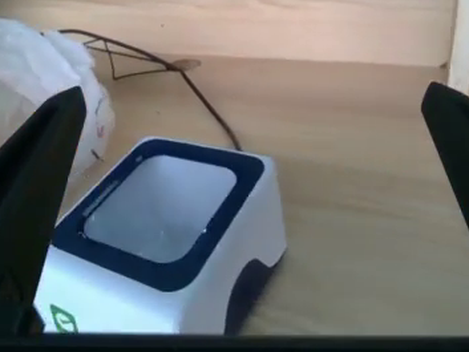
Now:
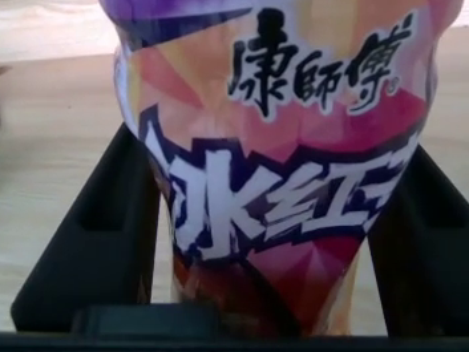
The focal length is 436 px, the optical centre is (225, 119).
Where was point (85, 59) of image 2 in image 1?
[302, 64]
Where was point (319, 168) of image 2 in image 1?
out of view
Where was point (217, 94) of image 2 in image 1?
out of view
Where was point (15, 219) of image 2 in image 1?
[369, 295]
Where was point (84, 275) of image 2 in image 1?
on the gripper
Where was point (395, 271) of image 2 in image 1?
on the gripper
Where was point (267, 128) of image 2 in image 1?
out of view
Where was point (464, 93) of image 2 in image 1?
out of view
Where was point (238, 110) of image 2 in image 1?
out of view
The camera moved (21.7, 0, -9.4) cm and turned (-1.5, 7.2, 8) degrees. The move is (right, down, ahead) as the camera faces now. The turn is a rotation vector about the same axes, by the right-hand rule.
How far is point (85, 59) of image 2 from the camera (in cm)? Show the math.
Match in image 1: (302, 64)
Lens distortion: small
Without the rotation = (302, 64) rotated by (1.5, -7.2, -8) degrees = (238, 47)
Parallax in x = 238 − 85 = 153 px
Pixels from centre = 238 − 225 = 13 px
Depth = (focal length × move right − pixels from centre × move ahead) / parallax = (436 × 21.7 − 13 × (-9.4)) / 153 = (9461.2 − (-122.2)) / 153 = 9583.4 / 153 = 62.6 cm
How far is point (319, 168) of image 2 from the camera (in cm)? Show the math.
Match in image 1: out of view, so can't triangulate
Estimated depth ≈ 7.0 cm
